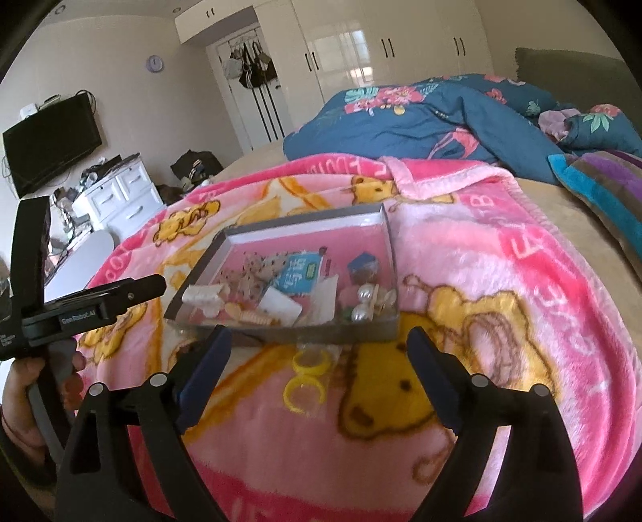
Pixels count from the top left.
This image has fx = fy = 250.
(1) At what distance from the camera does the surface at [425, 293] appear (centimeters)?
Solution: 25.9 centimeters
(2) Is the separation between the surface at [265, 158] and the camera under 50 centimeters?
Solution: no
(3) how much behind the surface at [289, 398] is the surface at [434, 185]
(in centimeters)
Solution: 22.1 centimeters
